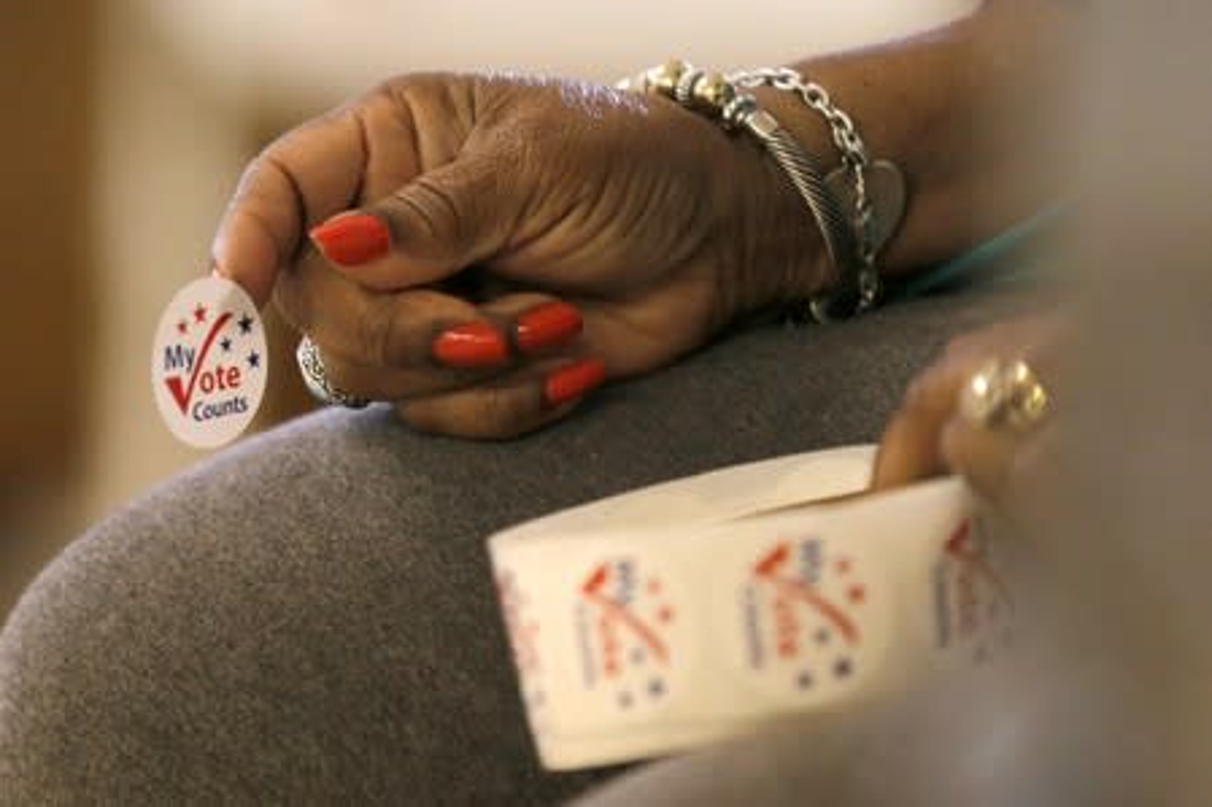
Input: Is point <506, 136> farther from the camera than the ring on finger at pixel <1005, 398>? (Y/N)
Output: Y
Input: What's the distance from my viewpoint to the voter sticker roll at pixel <743, 605>?
Output: 525 mm
Input: What's the depth to point <1105, 249>?
Output: 448 mm
Input: What's the distance to point <549, 263> from the camera position?
Output: 784 mm
Input: what depth is point <1156, 373> at
Output: 446 mm
Input: How far is the ring on finger at pixel <1005, 398> away from the voter sticker roll at pixel <743, 605>?
Output: 78 mm
